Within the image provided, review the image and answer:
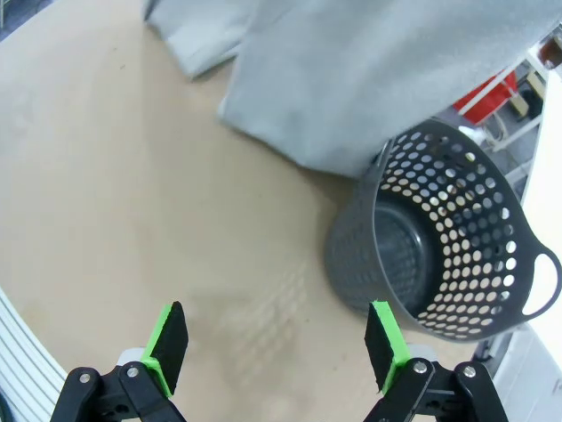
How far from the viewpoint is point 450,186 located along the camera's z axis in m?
0.437

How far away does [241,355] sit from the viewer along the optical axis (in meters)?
0.408

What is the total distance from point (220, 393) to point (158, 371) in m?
0.350

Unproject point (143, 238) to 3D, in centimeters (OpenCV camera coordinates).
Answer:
(-19.4, 3.7, 42.7)

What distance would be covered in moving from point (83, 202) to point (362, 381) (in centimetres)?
49.8

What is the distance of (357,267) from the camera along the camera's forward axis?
0.344m

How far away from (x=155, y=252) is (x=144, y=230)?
0.118 ft

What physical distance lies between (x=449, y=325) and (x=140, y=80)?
24.46 inches

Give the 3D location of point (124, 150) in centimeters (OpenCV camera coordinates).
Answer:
(-24.5, -9.6, 45.9)

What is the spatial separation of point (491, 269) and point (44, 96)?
0.793 metres

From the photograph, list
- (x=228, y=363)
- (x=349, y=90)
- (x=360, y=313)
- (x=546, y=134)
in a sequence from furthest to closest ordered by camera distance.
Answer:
(x=546, y=134), (x=360, y=313), (x=228, y=363), (x=349, y=90)

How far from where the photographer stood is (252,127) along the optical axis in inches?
18.93

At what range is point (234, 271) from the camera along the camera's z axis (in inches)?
17.40

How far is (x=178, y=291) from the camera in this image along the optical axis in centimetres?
41.6

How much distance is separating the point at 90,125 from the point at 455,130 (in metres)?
0.548

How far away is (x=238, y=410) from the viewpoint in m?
0.382

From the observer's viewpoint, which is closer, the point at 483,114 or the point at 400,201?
the point at 400,201

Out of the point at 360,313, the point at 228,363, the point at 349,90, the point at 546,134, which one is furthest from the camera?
the point at 546,134

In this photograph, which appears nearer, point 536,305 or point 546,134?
point 536,305

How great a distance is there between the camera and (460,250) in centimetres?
44.9

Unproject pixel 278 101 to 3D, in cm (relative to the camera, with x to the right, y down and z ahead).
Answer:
(-0.3, -14.5, 41.5)

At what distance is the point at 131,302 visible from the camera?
1.302 ft

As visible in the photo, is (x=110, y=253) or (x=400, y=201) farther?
(x=400, y=201)
